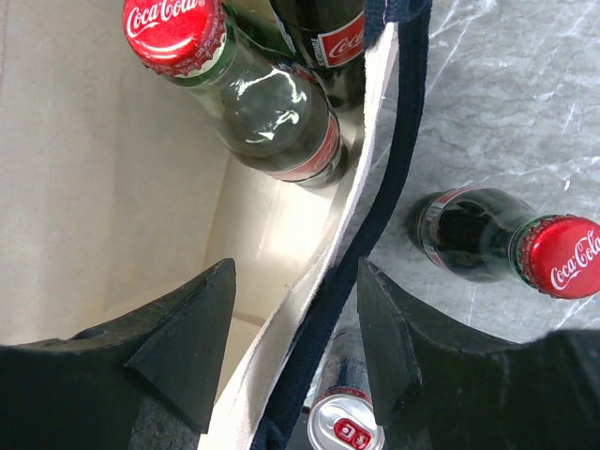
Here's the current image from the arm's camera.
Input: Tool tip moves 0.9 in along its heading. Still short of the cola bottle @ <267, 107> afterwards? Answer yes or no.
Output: Yes.
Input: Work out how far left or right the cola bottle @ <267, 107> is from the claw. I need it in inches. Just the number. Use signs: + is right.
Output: -0.5
